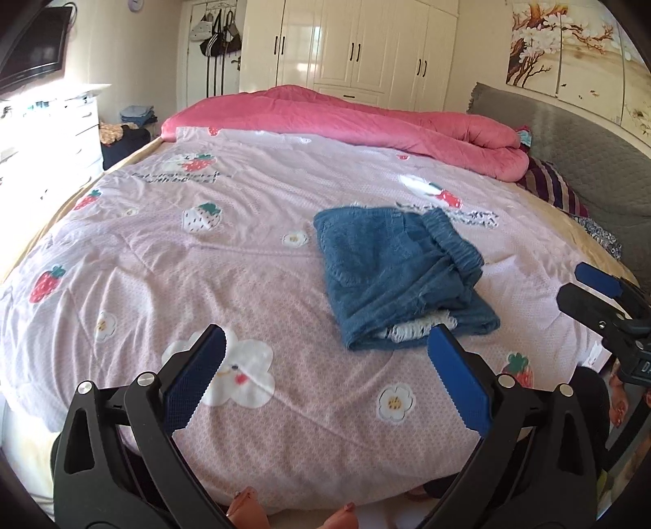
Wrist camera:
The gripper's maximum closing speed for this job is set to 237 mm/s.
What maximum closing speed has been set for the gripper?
The maximum closing speed is set to 237 mm/s.
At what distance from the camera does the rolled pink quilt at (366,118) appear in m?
Maybe 0.727 metres.
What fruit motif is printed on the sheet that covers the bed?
Strawberries
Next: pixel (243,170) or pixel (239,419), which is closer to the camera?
pixel (239,419)
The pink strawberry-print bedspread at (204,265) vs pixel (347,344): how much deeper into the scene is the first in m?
0.075 metres farther.
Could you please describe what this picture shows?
A folded denim garment lies on a bed with a pale pink printed cover, with gripper jaws in the foreground and white cupboards in the background.
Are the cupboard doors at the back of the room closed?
Yes, they are closed.
